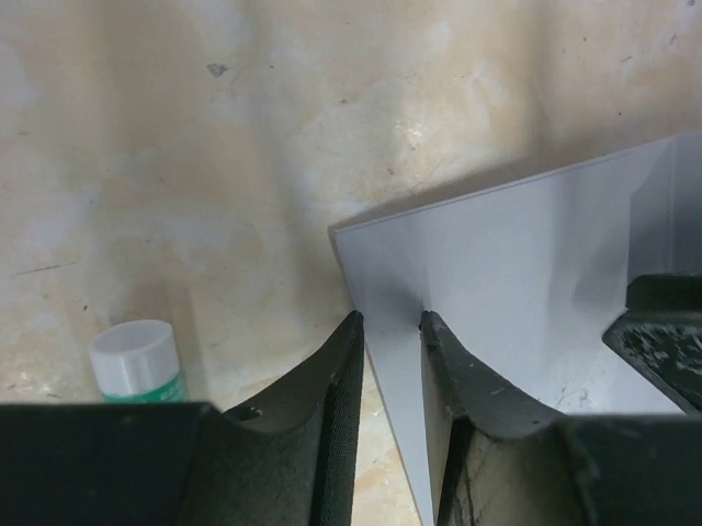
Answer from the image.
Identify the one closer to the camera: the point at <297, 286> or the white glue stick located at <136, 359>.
The closer one is the white glue stick located at <136, 359>.
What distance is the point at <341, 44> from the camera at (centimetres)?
Its depth is about 12.5 centimetres.
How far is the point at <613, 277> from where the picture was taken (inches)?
Roughly 6.8 inches.
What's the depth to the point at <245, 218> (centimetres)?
Estimated at 13.4 centimetres.
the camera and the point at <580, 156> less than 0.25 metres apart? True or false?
true
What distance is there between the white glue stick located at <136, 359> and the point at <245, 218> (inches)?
I'd say 1.8 inches.
